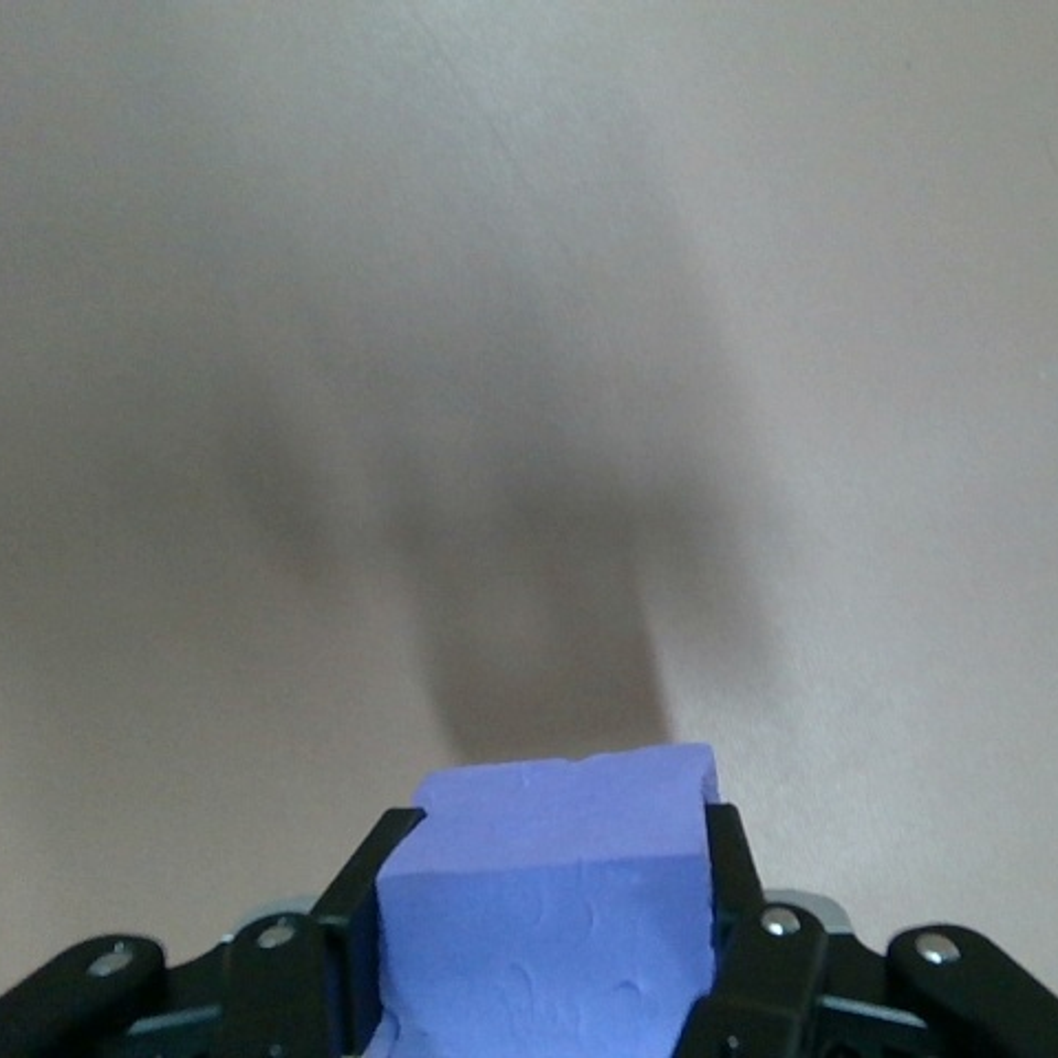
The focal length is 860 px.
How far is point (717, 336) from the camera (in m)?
0.267
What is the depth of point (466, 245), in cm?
27.2
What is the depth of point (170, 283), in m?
0.276
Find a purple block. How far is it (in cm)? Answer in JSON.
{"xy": [549, 891], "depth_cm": 12.3}
